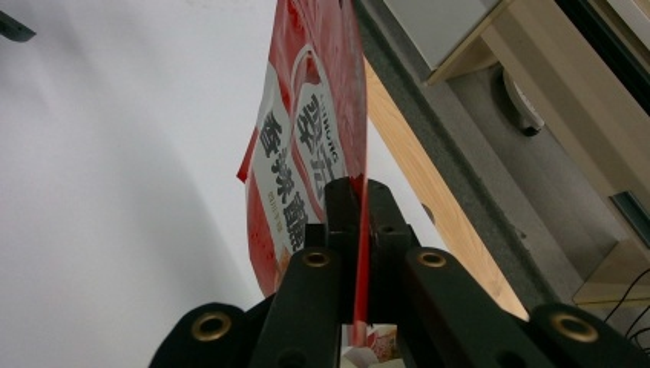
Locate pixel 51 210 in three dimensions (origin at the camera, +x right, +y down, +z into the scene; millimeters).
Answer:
(-258, 26, 312)

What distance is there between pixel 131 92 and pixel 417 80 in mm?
1434

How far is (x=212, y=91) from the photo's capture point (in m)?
0.432

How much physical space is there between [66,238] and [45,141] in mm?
106

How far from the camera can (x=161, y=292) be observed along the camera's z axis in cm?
32.0

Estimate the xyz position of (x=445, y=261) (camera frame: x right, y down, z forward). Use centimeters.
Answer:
(2.5, 1.6, 6.9)

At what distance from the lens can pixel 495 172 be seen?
153.1 cm

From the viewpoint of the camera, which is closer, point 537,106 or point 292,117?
point 292,117

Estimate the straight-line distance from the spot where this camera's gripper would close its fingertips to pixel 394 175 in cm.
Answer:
38.9

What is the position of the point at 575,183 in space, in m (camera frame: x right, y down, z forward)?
(1.321, -0.002, 1.736)

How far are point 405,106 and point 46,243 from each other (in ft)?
4.591

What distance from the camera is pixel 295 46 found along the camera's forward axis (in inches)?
5.72

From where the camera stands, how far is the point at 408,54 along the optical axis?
1606 millimetres

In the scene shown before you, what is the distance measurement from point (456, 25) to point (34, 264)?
1555 mm

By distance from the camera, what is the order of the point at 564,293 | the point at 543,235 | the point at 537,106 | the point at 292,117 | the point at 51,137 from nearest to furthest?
the point at 292,117
the point at 51,137
the point at 537,106
the point at 564,293
the point at 543,235

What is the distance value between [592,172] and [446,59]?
729 mm

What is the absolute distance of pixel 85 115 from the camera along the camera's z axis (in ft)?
1.178

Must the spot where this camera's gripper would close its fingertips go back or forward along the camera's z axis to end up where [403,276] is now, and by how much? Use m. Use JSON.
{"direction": "back", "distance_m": 0.042}

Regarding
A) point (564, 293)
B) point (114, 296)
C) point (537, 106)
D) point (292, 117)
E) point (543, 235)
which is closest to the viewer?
point (292, 117)

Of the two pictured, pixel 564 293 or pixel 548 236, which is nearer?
pixel 564 293

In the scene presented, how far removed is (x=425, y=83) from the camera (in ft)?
5.216

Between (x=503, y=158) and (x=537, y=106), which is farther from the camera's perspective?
(x=503, y=158)

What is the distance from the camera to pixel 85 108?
0.362 meters

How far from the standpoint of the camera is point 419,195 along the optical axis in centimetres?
51.6

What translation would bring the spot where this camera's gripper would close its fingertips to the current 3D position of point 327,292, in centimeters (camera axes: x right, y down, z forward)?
(-0.8, 1.4, -5.0)

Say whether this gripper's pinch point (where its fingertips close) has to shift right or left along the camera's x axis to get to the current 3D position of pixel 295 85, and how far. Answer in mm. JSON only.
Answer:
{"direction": "left", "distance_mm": 22}

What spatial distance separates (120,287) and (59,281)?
0.049 metres
